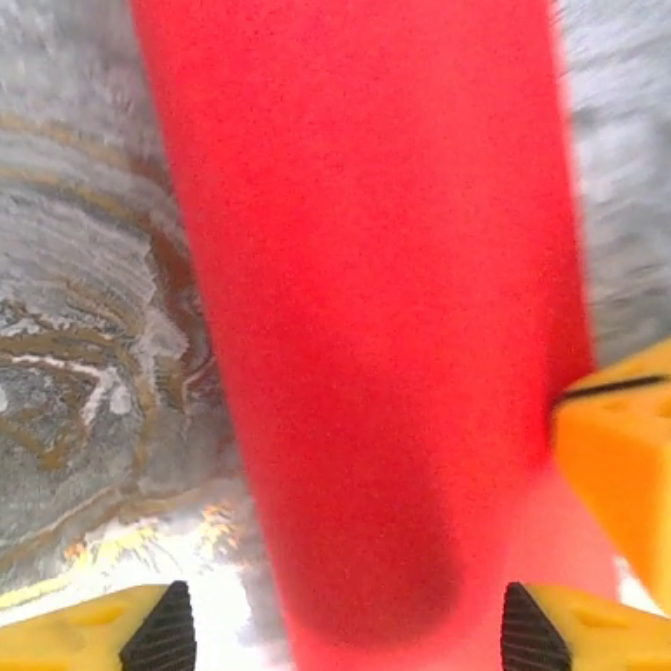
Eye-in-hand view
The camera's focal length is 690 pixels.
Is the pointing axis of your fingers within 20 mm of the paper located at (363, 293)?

No.

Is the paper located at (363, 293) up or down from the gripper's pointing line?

Up.

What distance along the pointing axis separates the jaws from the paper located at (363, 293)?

4.2 cm.

